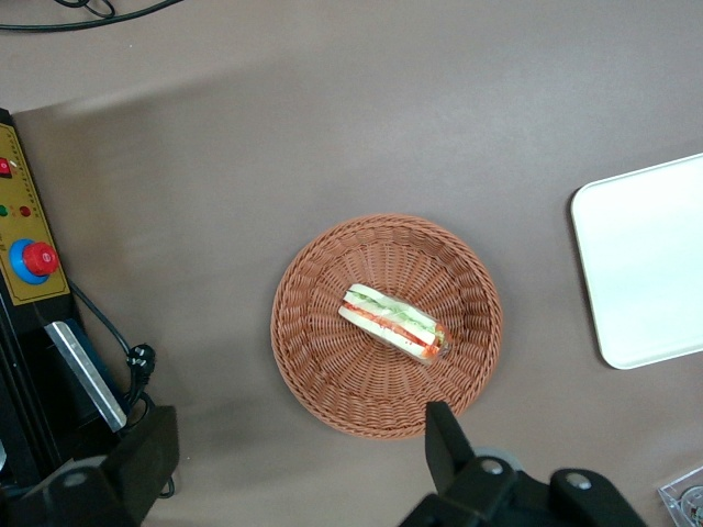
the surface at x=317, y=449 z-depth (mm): 618
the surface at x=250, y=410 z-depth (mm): 613
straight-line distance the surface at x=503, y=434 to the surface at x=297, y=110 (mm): 538
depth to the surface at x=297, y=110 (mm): 568
